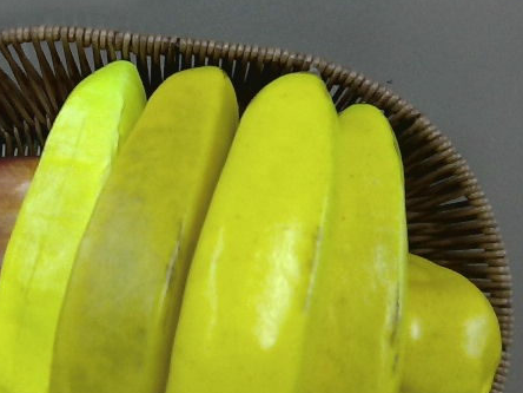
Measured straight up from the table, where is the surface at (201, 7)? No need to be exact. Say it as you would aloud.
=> zero centimetres
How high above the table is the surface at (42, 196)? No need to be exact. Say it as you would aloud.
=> nine centimetres
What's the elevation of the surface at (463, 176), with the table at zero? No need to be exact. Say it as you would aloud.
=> four centimetres
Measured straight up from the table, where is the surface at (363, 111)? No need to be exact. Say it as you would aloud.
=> seven centimetres
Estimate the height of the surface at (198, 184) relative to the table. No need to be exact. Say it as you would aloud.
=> eleven centimetres
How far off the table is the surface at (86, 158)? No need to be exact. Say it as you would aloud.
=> eight centimetres
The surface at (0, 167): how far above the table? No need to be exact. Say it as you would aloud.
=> five centimetres
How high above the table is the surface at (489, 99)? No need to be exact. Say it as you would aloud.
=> zero centimetres
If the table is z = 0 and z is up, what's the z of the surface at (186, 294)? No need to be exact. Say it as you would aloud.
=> twelve centimetres
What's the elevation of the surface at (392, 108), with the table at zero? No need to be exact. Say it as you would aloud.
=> four centimetres
